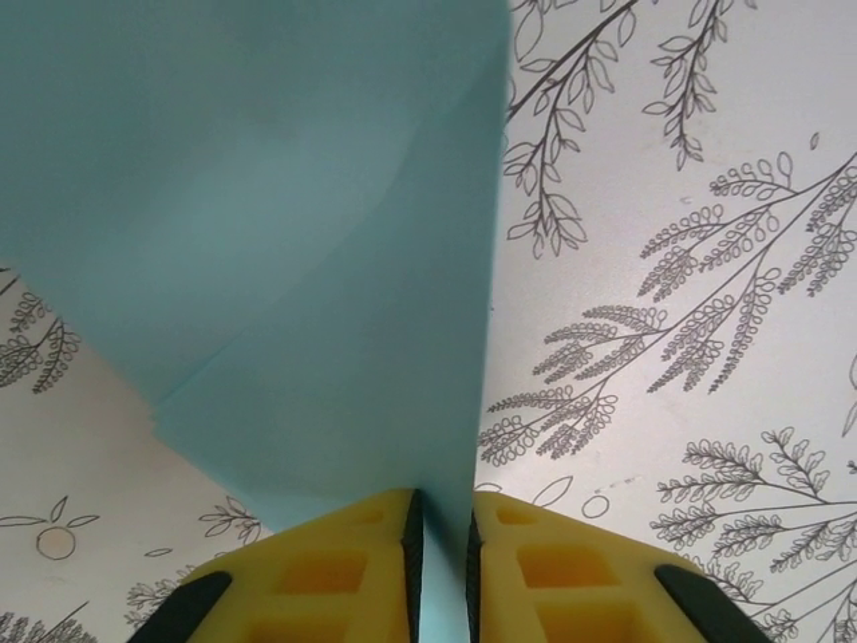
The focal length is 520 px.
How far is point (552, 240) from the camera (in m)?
0.103
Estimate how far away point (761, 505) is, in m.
0.122
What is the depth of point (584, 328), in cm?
10.8
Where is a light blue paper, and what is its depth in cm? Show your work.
Pixel: (248, 188)
Edges: (27, 278), (489, 278)
Span in pixels = 489 − 27 = 462 px
Actual span ≈ 8.8 cm
Distance = focal length × actual span ÷ span in pixels = 520 × 8.8 ÷ 462 = 9.9 cm
